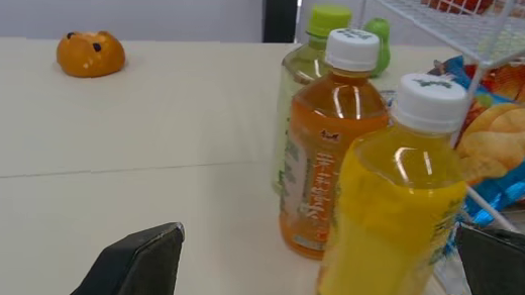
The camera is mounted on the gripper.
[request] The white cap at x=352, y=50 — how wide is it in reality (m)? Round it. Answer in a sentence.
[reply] The real width of the white cap at x=352, y=50 is roughly 0.03 metres.
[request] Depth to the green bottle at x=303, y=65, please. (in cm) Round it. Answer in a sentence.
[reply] Looking through the camera, the green bottle at x=303, y=65 is about 28 centimetres away.
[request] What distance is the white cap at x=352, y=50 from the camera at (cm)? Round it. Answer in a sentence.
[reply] Along the camera's viewing axis, the white cap at x=352, y=50 is 21 centimetres out.
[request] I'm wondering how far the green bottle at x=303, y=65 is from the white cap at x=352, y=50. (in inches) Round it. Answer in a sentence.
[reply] The segment joining the white cap at x=352, y=50 and the green bottle at x=303, y=65 has a length of 3 inches.
